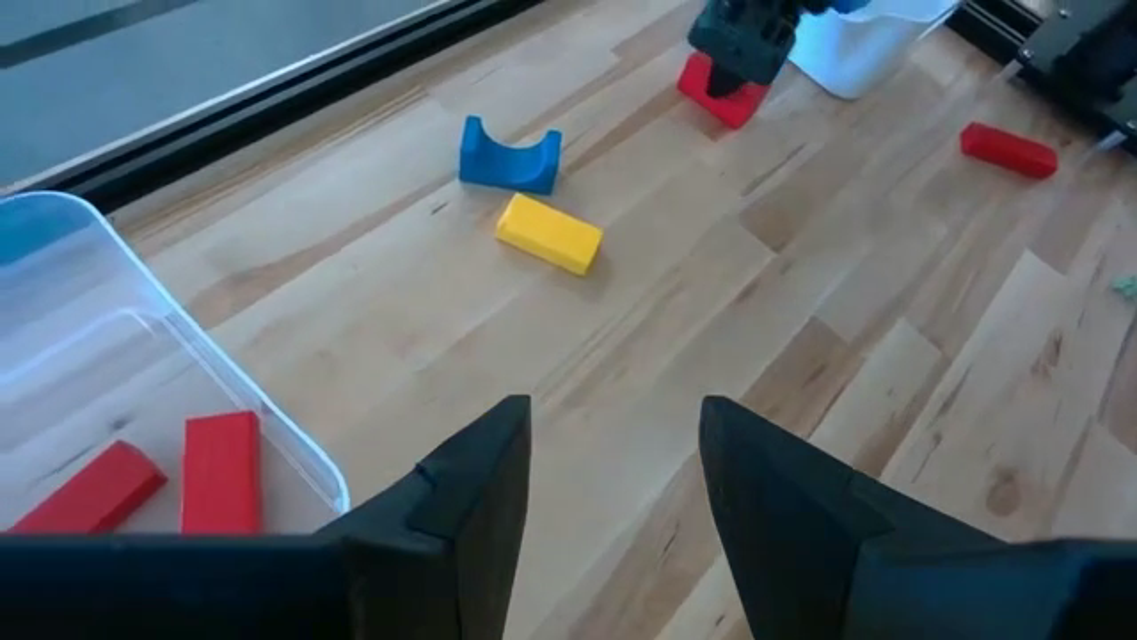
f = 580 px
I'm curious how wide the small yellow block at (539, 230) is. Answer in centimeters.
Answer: 3.1 cm
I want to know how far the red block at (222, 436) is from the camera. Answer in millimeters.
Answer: 262 mm
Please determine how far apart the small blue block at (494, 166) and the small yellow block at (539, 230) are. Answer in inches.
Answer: 2.2 in
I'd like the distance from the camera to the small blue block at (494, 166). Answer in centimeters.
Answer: 37.0 cm
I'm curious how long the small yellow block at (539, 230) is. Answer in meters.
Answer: 0.061 m
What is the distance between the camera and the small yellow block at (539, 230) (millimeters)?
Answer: 350 mm
